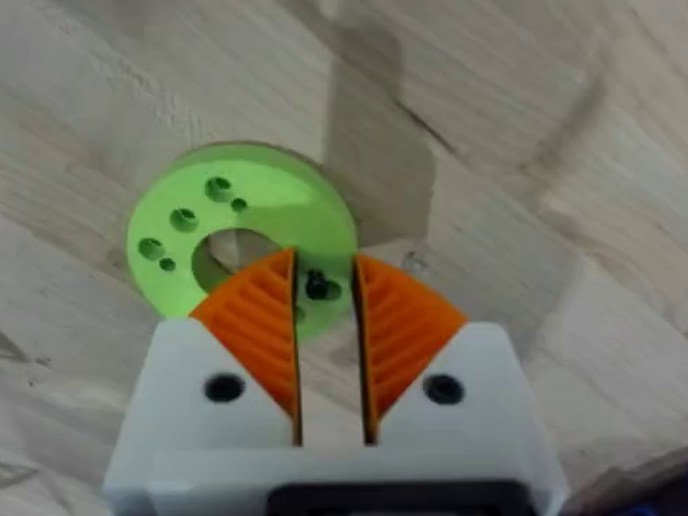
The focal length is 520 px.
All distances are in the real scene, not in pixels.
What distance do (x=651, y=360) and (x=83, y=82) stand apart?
26.4cm

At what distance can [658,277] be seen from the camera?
220 millimetres

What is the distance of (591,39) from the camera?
6.63 inches

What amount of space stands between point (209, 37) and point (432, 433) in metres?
0.14

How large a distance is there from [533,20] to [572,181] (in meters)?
0.06

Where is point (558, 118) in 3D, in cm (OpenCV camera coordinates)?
(7.3, -4.8, 18.3)

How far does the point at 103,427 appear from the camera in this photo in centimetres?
28.6

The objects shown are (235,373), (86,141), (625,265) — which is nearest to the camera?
(235,373)

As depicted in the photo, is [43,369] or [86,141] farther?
[43,369]

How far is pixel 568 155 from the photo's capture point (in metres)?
0.19

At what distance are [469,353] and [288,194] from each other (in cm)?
8.0

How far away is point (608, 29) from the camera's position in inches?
6.56

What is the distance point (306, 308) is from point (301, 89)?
8.1cm

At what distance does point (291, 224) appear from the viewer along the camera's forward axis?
0.19 m

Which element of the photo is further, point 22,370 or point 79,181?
point 22,370

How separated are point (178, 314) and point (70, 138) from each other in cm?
7.9

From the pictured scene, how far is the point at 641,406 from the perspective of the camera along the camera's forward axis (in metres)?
0.26

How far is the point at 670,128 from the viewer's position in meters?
0.18

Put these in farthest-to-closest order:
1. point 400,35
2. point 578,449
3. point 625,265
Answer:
point 578,449, point 625,265, point 400,35

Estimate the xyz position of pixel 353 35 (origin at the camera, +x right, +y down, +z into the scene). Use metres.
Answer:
(0.003, -0.072, 0.169)

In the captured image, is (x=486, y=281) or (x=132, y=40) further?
(x=486, y=281)

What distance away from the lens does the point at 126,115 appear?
7.30 inches

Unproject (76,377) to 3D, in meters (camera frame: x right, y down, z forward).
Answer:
(-0.138, 0.062, 0.264)
